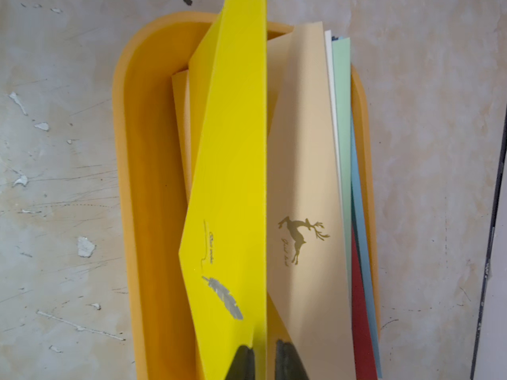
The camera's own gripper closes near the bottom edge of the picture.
What's the straight-line gap from fingertip to the orange storage box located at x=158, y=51?
(A) 75 millimetres (B) 34 millimetres (C) 163 millimetres (D) 355 millimetres
Answer: (C)
The yellow envelope located at x=222, y=252: left or right of the hand?
(A) left (B) right
Answer: (A)
What's the remaining forward stroke to the yellow envelope located at x=222, y=252?
(A) 59 millimetres (B) 36 millimetres (C) 96 millimetres
Answer: (B)
